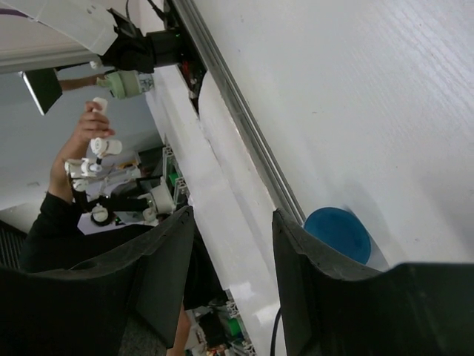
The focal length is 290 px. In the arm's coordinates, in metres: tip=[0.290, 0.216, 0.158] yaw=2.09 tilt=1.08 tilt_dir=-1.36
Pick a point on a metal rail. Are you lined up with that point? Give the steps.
Metal rail: at (270, 172)
Where the gripper would land if it went straight down: (412, 146)
Offset right in the picture ≈ -0.180 m
Offset up in the picture ≈ -0.129 m
Picture right, in the arm's axes = (cos(yaw), sin(yaw)) = (cos(2.09), sin(2.09)) = (-0.496, 0.868)
Picture up, in the arm's axes = (-sin(yaw), cos(yaw)) = (-0.868, -0.496)
Move = offset right × picture right + offset up × picture up = -0.180 × (-0.496, 0.868) + (-0.129) × (-0.868, -0.496) = (0.201, -0.092) m
New position = tip + move = (0.290, 0.216) + (0.201, -0.092) = (0.491, 0.124) m
Distance to move = √(0.201² + (-0.092)²) = 0.221 m
Lined up (within 0.02 m)? 0.221 ≥ 0.02, so no
